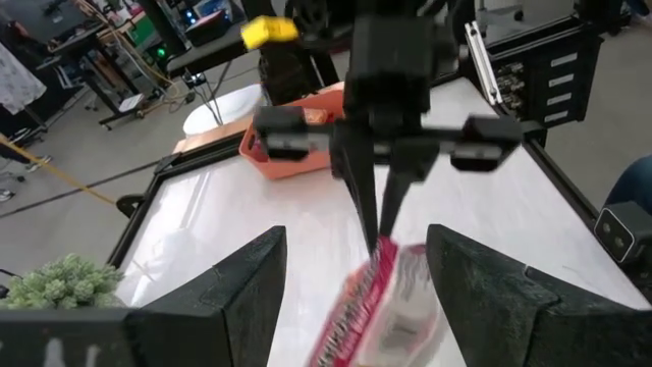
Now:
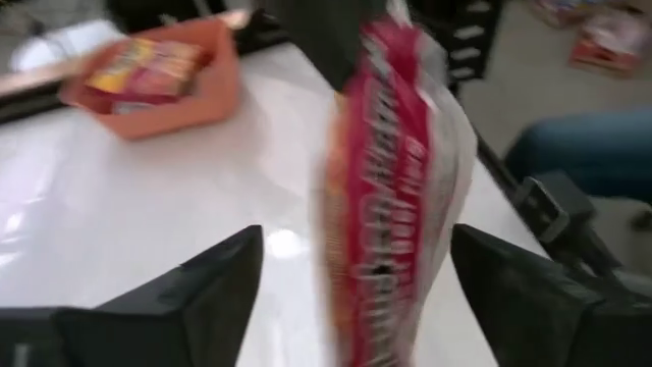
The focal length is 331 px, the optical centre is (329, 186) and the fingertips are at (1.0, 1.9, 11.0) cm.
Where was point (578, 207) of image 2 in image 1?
[646, 231]
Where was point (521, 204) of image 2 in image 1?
[598, 231]
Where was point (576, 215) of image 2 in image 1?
[645, 238]
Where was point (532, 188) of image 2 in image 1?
[606, 216]
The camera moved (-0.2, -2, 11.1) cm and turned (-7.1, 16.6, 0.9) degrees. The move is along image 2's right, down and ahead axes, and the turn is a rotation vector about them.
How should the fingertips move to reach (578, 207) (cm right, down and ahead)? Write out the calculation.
In image 1: (646, 231)
Lens distortion: small
Corrected for the turn = (646, 231) rotated by (7.1, -16.6, -0.9) degrees = (498, 182)
Shift in x = 498 - 578 = -80 px
Pixels from centre = 498 - 329 = 169 px
Depth = (focal length * move right - pixels from centre * move ahead) / shift = (331 * (-0.2) - 169 * 11.1) / (-80) = (-66.2 - 1875.9) / (-80) = -1942.1 / (-80) = 24.3 cm
Right of the camera ≈ 18.5 cm
Down from the camera ≈ 1.6 cm
Offset = (right, down, depth) - fingertips = (18.5, 1.6, 24.3) - (1.0, 1.9, 11.0) = (17.5, -0.3, 13.3) cm
Between the fingers? no
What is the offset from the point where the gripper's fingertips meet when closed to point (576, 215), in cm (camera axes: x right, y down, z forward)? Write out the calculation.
In image 1: (645, 238)
Lens distortion: small
Corrected for the turn = (645, 238) rotated by (7.1, -16.6, -0.9) degrees = (497, 187)
Shift in x = 497 - 576 = -79 px
Pixels from centre = 497 - 329 = 168 px
Depth = (focal length * move right - pixels from centre * move ahead) / shift = (331 * (-0.2) - 168 * 11.1) / (-79) = (-66.2 - 1864.8) / (-79) = -1931 / (-79) = 24.4 cm
Right of the camera ≈ 18.5 cm
Down from the camera ≈ 2.2 cm
Offset = (right, down, depth) - fingertips = (18.5, 2.2, 24.4) - (1.0, 1.9, 11.0) = (17.5, 0.3, 13.4) cm
Between the fingers? no
